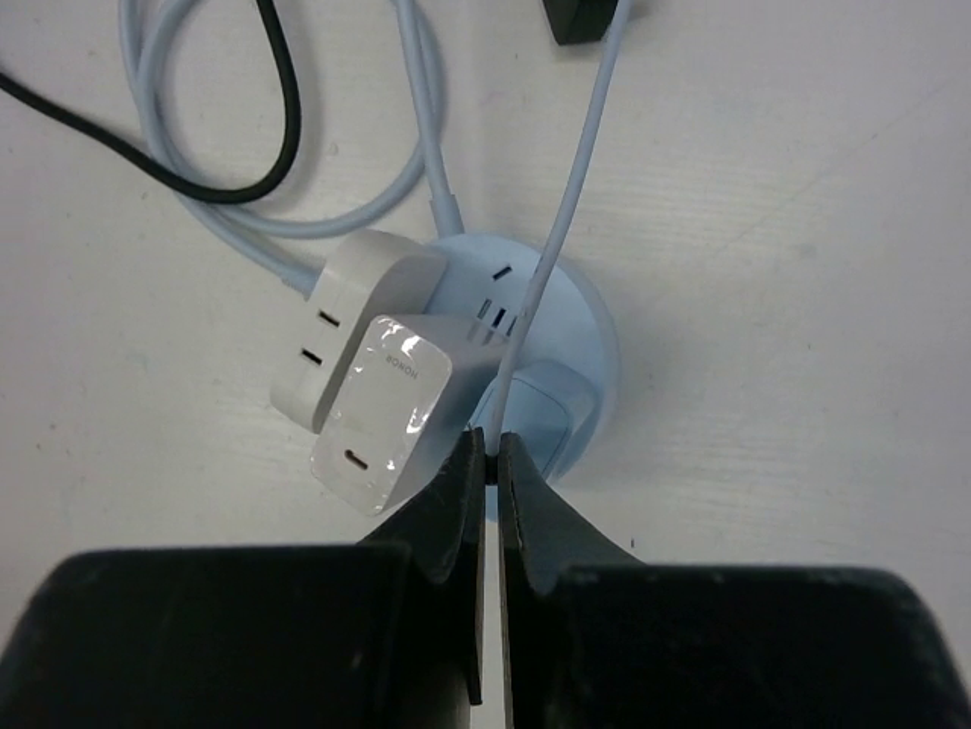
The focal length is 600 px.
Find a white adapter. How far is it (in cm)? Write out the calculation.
Pixel: (380, 272)
Edges: (299, 424), (401, 236)
Apparent span = √((401 - 299)² + (424 - 236)²) = 214 px
Physical span ≈ 6.4 cm
Distance = focal length × physical span / apparent span = 600 × 6.4 / 214 = 17.9 cm
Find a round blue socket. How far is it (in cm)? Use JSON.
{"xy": [568, 375], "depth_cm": 19.6}
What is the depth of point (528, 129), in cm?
25.5
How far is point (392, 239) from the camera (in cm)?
18.1
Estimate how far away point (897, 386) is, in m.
0.245
